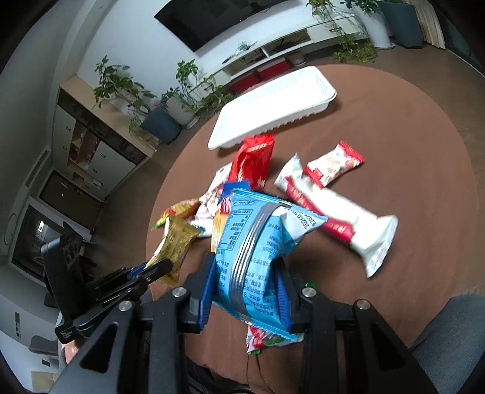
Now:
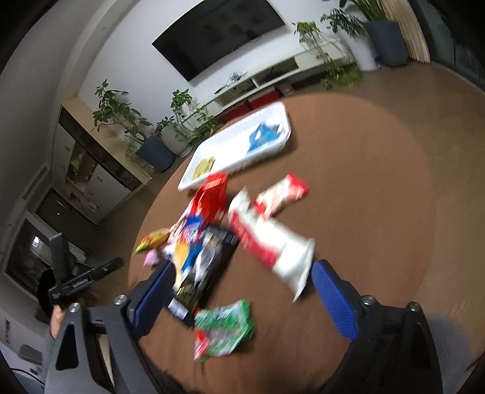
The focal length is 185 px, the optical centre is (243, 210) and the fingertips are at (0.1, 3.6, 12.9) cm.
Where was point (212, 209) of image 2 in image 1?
[255, 175]
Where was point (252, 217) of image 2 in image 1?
[307, 186]
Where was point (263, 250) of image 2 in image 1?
[334, 224]
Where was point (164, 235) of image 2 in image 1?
[190, 206]
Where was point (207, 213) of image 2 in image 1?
[250, 180]
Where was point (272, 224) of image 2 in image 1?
[333, 195]
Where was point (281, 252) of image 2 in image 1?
[354, 227]
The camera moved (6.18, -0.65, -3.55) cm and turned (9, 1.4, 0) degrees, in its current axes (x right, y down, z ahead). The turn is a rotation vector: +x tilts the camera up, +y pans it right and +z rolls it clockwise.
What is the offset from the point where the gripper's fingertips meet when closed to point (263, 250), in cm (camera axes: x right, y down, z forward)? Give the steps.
Match in image 1: (334, 224)
Lens distortion: too large to triangulate
Depth by eye: about 20.3 cm
Right of the camera: about 2.3 cm
Down from the camera: about 4.5 cm
From the fingertips = (right, down, depth) - fingertips = (2.3, 4.5, 20.3) - (0.1, 3.6, 12.9) = (2.2, 0.9, 7.4) cm
If I closed now, would that point be between the fingertips? no
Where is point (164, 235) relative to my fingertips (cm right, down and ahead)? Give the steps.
Match in image 1: (190, 206)
Lens distortion: too large to triangulate
Depth by eye: about 32.5 cm
Right of the camera: about -14.9 cm
Down from the camera: about 4.7 cm
From the fingertips = (right, down, depth) - fingertips = (-14.9, 4.7, 32.5) - (0.1, 3.6, 12.9) = (-15.0, 1.1, 19.6) cm
If I closed now, would that point be between the fingertips? no
